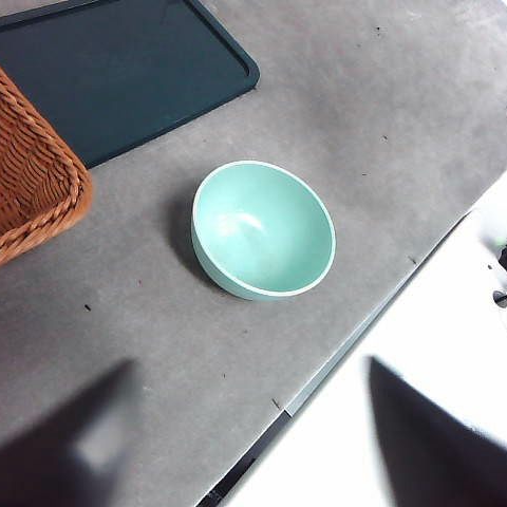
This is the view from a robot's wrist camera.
the empty teal bowl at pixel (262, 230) left/right from fingers (mm; use signs: + is right) = +8
EE-frame vertical error the plate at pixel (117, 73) (mm; positive means down) = -72
Euclidean distance to the brown wicker basket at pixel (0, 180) from fingertips (mm) = 309
the plate left-right relation to gripper = left
